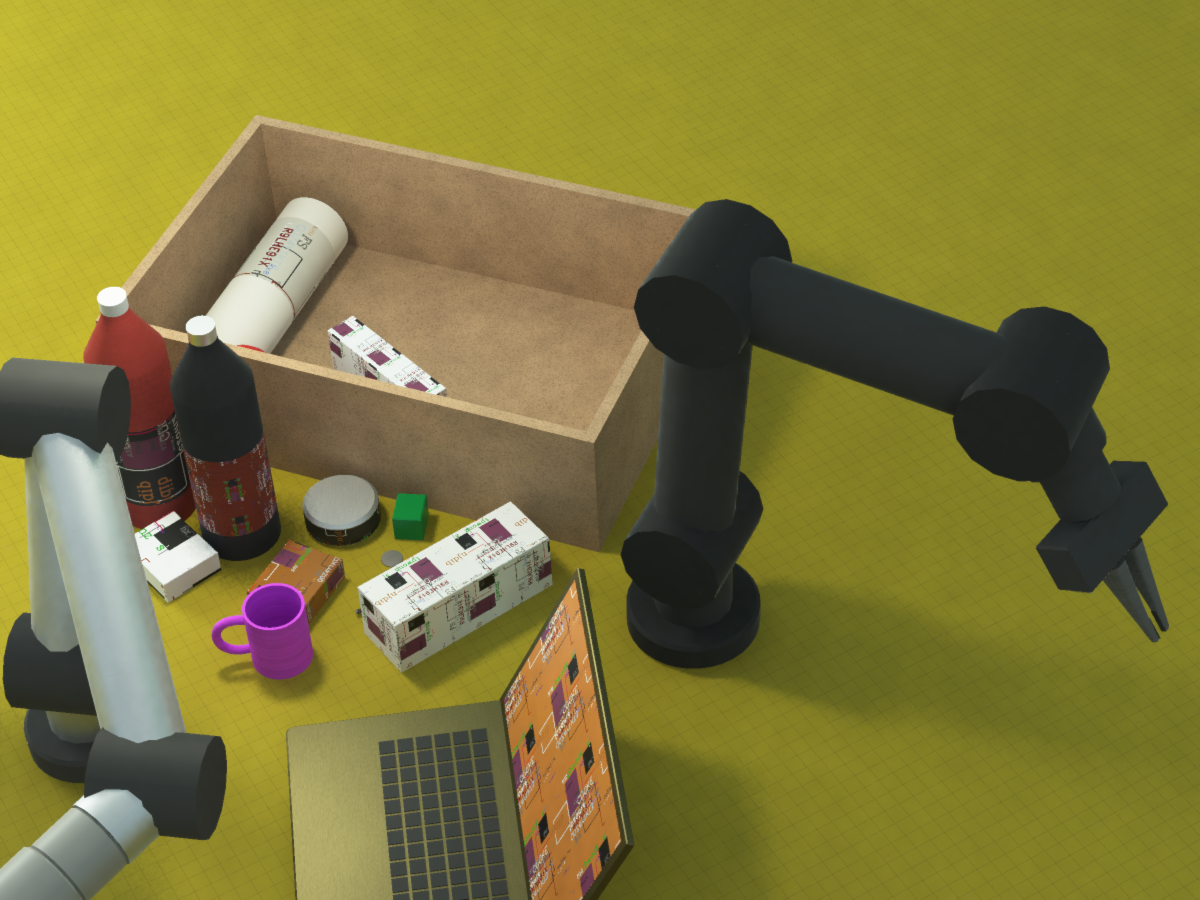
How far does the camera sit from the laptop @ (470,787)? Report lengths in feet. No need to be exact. Maybe 8 feet.
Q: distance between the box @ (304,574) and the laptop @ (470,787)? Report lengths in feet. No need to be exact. Roughly 1 foot in a straight line.
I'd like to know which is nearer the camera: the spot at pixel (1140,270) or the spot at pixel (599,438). The spot at pixel (599,438).
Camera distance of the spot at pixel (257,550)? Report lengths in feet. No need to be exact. I'd say 9 feet.
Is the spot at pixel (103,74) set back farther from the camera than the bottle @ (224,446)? Yes.
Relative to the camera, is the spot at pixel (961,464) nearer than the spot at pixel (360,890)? No.
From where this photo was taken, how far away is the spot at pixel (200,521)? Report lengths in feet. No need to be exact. Its depth is about 9 feet.
